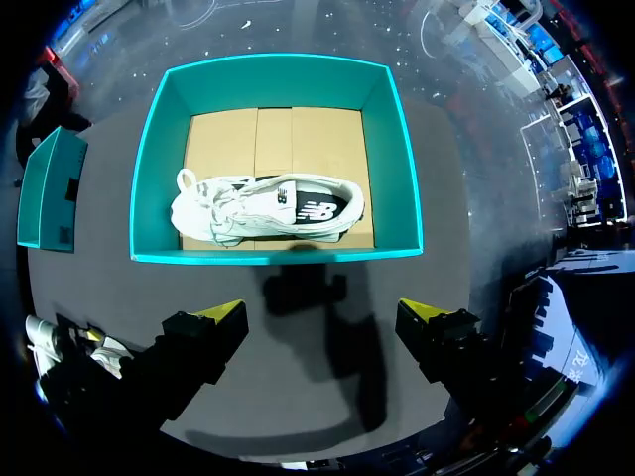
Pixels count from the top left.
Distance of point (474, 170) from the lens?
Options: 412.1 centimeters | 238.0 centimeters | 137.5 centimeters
137.5 centimeters
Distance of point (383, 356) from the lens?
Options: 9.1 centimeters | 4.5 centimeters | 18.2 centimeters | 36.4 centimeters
36.4 centimeters
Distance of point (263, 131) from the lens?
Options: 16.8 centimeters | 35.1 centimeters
35.1 centimeters
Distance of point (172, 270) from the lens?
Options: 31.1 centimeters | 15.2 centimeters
31.1 centimeters
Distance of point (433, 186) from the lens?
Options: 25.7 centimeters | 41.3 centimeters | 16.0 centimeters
41.3 centimeters
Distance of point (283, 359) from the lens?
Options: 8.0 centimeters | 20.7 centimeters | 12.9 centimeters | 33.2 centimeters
33.2 centimeters
